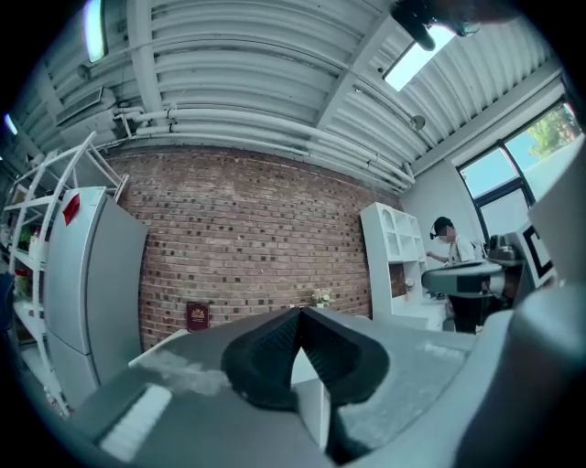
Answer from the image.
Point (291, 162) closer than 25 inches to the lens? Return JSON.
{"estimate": false}
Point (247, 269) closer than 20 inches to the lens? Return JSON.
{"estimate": false}
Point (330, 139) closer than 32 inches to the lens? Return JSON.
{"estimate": false}
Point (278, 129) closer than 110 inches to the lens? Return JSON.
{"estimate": true}
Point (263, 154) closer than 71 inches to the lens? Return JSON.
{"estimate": true}
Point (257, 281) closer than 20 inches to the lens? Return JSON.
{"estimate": false}
